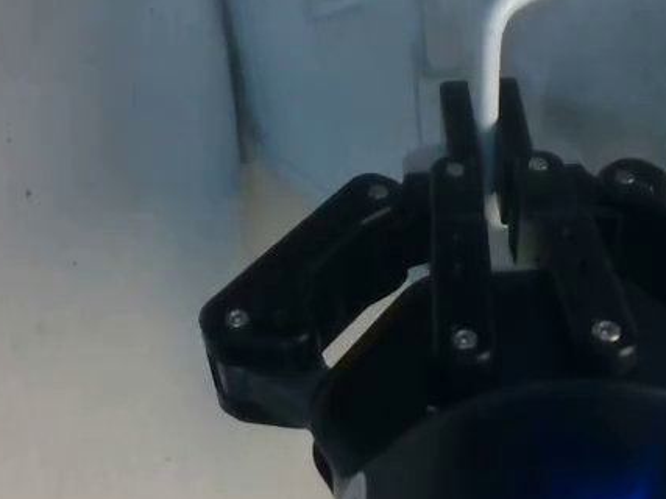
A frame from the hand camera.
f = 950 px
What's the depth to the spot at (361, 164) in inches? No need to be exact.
18 inches
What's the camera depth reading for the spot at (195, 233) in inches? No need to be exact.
23 inches
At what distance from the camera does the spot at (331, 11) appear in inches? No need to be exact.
16 inches
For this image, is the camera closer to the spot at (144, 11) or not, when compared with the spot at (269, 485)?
yes
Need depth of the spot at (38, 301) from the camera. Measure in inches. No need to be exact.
21 inches
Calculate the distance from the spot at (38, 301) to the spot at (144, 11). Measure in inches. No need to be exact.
7 inches
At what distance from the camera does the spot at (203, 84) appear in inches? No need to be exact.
21 inches
